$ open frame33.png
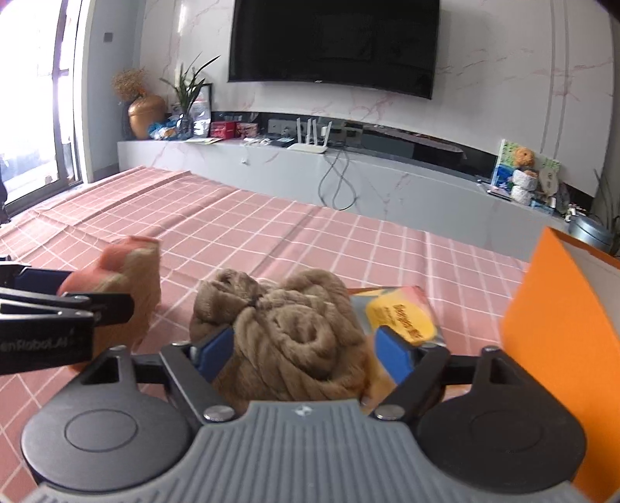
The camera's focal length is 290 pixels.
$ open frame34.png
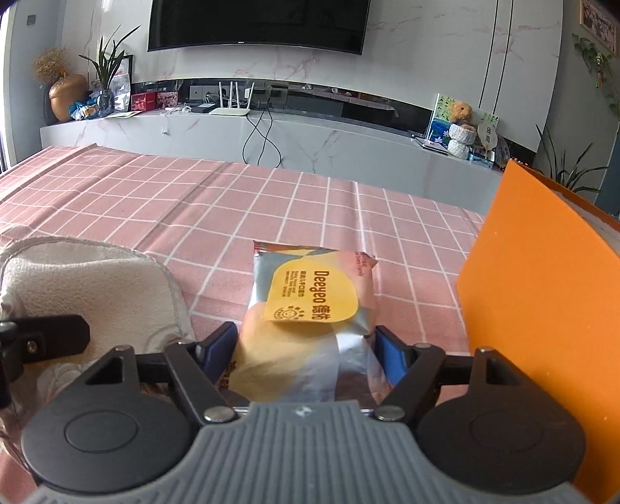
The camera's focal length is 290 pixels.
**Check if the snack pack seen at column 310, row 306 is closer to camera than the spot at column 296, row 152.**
Yep.

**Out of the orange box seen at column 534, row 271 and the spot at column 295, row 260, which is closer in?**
orange box seen at column 534, row 271

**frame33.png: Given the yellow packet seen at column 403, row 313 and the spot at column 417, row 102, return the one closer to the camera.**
yellow packet seen at column 403, row 313

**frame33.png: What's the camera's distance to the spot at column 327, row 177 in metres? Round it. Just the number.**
1.4

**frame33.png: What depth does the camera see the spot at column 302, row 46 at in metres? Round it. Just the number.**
1.2

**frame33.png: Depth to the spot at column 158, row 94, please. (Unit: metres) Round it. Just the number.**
1.8

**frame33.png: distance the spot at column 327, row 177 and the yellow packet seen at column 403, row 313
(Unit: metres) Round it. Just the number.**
1.3

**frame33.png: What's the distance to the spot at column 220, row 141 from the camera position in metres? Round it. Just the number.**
1.6

